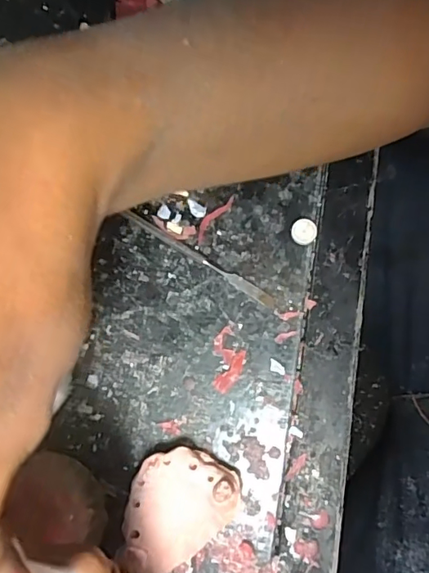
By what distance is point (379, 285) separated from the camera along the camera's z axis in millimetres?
493

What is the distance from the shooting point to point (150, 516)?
0.291m

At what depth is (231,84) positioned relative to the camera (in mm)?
157

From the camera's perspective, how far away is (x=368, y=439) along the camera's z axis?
595 millimetres

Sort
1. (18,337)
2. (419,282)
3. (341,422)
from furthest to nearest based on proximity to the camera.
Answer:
(419,282), (341,422), (18,337)

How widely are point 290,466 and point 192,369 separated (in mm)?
79

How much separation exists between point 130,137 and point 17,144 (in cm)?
2.9

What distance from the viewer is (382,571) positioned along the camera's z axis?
1.545 feet

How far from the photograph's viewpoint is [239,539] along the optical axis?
0.299m

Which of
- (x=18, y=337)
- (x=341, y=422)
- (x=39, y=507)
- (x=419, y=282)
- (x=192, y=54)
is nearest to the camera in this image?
(x=18, y=337)

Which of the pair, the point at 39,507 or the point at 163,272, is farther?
the point at 163,272

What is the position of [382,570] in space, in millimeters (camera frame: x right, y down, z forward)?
(153, 249, 472)

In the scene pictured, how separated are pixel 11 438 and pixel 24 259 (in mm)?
47

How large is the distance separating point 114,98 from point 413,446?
1.470 feet

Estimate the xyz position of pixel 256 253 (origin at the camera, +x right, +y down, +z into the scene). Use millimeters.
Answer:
(29, -23, 325)

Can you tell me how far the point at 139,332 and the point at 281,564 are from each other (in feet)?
0.500

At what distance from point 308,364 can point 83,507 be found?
0.468 ft

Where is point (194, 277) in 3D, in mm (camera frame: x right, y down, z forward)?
(-11, -7, 326)

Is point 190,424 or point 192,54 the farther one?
point 190,424

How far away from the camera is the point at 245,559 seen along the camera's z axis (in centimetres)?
29.6

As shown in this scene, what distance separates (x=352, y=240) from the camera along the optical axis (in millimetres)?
320

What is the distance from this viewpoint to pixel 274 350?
0.312 metres

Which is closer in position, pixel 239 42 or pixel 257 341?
pixel 239 42
